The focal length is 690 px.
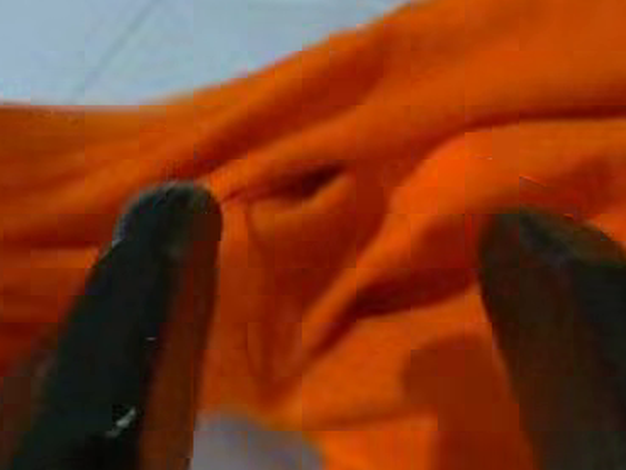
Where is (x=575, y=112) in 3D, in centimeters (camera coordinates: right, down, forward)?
(5.5, -2.5, 14.1)

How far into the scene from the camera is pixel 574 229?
88 mm

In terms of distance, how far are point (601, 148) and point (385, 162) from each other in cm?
4.2

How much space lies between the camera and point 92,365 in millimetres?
64

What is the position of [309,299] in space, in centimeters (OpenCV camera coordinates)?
(-0.1, 1.3, 14.2)

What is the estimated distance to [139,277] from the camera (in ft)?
0.237

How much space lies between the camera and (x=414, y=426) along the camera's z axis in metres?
0.126

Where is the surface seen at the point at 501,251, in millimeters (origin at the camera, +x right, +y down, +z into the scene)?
(27, 2, 99)

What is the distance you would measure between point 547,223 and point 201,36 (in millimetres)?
241

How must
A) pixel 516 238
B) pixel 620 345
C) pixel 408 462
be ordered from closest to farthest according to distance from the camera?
1. pixel 620 345
2. pixel 516 238
3. pixel 408 462

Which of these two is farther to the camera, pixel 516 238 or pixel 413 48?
pixel 413 48

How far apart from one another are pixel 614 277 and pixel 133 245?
5.3 cm

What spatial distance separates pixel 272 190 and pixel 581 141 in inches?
2.46

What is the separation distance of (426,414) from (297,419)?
28 mm

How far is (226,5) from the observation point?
31.5 cm

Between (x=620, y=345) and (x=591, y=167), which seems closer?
(x=620, y=345)

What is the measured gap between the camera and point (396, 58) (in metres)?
0.155

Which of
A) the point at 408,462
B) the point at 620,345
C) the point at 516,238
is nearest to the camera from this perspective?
the point at 620,345

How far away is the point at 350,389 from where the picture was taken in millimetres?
133

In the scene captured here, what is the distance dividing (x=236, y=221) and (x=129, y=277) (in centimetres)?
6.9

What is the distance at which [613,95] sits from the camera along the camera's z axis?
0.459 feet

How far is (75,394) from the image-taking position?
62 mm

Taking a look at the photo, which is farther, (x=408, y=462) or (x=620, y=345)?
(x=408, y=462)
